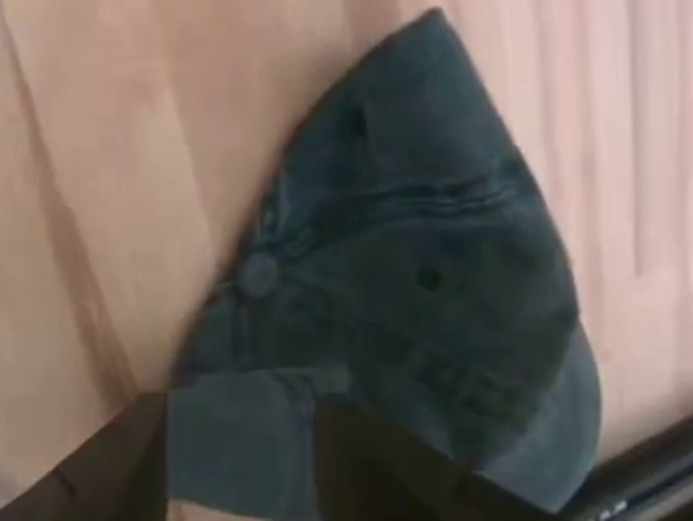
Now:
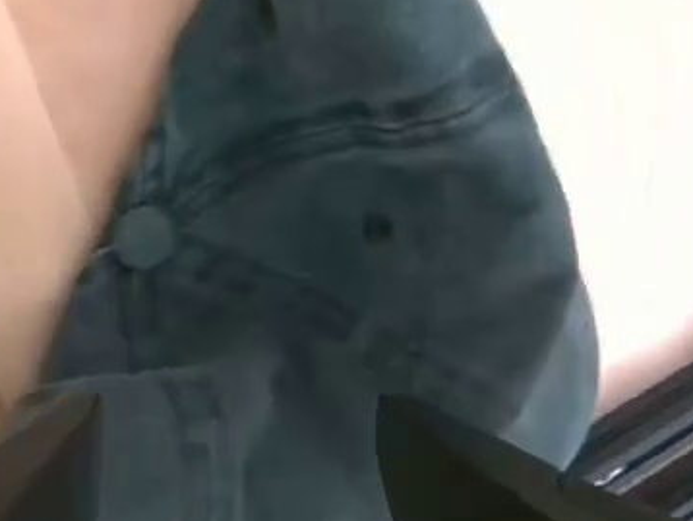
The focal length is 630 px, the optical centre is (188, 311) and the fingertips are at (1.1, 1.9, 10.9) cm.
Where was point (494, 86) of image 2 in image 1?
[516, 177]
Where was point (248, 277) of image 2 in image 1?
[331, 309]
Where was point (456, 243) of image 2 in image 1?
[489, 289]
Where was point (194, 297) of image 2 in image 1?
[291, 320]
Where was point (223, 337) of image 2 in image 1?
[311, 351]
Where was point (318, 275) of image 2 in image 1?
[383, 310]
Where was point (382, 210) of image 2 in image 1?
[433, 263]
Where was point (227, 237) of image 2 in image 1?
[317, 278]
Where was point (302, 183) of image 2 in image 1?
[375, 241]
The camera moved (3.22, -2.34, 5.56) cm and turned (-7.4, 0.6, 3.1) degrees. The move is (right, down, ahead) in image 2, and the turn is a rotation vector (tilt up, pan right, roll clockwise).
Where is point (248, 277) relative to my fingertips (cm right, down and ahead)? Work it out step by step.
Same point in image 1: (331, 309)
Lens distortion: small
With the camera's turn undone = (331, 309) rotated by (7.4, -0.6, -3.1) degrees = (323, 220)
Shift in x = 323 - 248 = 75 px
Pixels from centre = 323 - 188 = 135 px
Depth = (focal length * move right - pixels from centre * move ahead) / shift = (630 * 3.22 - 135 * 5.56) / 75 = (2028.6 - 750.6) / 75 = 1278 / 75 = 17.0 cm
Right of the camera = (x - centre x) * depth / focal length = (248 - 188) * 17.0 / 630 = 1.6 cm
Down from the camera = (y - centre y) * depth / focal length = (277 - 311) * 17.0 / 630 = -0.9 cm
Offset = (right, down, depth) - fingertips = (1.6, -0.9, 17.0) - (1.1, 1.9, 10.9) = (0.5, -2.8, 6.1) cm
Between the fingers? no
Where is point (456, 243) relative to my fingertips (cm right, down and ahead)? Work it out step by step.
Same point in image 1: (489, 289)
Lens distortion: small
With the camera's turn undone = (489, 289) rotated by (7.4, -0.6, -3.1) degrees = (481, 191)
Shift in y = 191 - 243 = -52 px
Pixels from centre = 191 - 311 = -120 px
Depth = (focal length * move down - pixels from centre * move ahead) / shift = (630 * (-2.34) - (-120) * 5.56) / (-52) = (-1474.2 - (-667.2)) / (-52) = -807 / (-52) = 15.5 cm
Right of the camera = (x - centre x) * depth / focal length = (456 - 188) * 15.5 / 630 = 6.6 cm
Down from the camera = (y - centre y) * depth / focal length = (243 - 311) * 15.5 / 630 = -1.7 cm
Offset = (right, down, depth) - fingertips = (6.6, -1.7, 15.5) - (1.1, 1.9, 10.9) = (5.5, -3.6, 4.6) cm
Between the fingers? no
